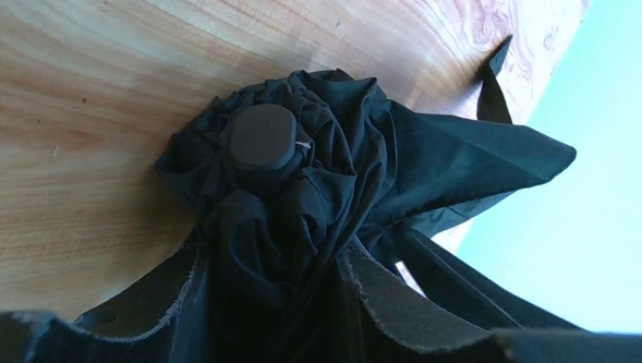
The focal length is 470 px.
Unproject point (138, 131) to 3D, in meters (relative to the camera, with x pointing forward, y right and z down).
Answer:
(0.110, -0.044, -0.012)

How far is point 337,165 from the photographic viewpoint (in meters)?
0.128

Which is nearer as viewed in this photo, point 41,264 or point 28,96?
point 28,96

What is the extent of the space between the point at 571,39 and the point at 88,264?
69.0cm

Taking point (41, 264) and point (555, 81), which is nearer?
point (41, 264)

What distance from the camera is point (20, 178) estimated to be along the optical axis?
9.0 centimetres

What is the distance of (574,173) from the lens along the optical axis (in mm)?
679

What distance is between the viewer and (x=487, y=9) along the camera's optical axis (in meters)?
0.291

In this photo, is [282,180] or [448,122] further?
[448,122]

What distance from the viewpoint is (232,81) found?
0.425 feet

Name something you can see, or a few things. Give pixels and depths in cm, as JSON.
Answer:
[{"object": "bunched black fabric", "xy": [298, 197], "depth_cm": 10.9}, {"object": "round end cap", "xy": [263, 137], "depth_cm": 11.1}]

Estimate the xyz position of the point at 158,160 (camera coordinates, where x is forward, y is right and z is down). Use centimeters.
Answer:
(11.9, -4.2, -0.5)

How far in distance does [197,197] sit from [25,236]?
3.9 centimetres

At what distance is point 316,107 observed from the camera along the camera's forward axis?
0.409 ft

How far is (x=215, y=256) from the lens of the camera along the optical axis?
0.340ft

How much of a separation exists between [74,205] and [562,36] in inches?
23.97

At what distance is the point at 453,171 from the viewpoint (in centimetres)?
16.9

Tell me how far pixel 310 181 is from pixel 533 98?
58.7cm
